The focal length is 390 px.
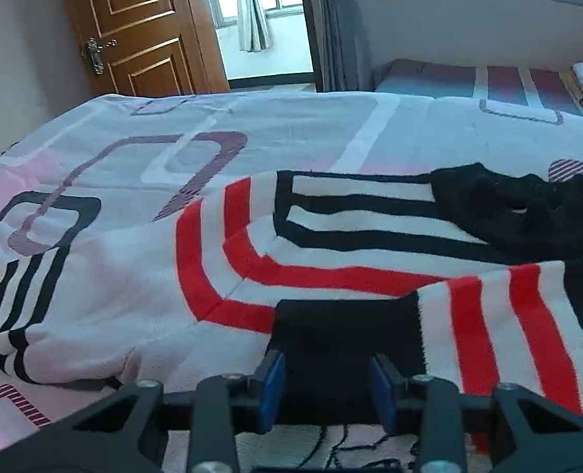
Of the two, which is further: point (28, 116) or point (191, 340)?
point (28, 116)

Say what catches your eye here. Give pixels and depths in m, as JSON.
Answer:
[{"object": "wooden door", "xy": [129, 3], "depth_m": 1.637}]

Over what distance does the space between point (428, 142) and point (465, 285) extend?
0.204 metres

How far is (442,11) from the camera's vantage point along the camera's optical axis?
4.863ft

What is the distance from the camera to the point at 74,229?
0.364m

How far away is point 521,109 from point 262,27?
352.2 centimetres

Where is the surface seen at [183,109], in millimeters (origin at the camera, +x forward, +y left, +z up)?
(577, 173, 202)

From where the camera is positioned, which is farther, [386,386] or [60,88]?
[60,88]

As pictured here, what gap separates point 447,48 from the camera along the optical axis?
5.164 ft

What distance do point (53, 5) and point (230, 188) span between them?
1.897m

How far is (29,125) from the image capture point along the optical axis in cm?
146.9

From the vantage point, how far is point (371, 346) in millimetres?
177

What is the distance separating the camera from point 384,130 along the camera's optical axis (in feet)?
1.272

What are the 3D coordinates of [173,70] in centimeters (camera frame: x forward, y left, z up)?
(200.0, 68.1, 94.6)

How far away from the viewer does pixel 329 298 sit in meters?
0.215

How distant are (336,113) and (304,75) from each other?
3.134m

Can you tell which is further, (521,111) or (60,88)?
(60,88)

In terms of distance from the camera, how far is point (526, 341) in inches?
6.36
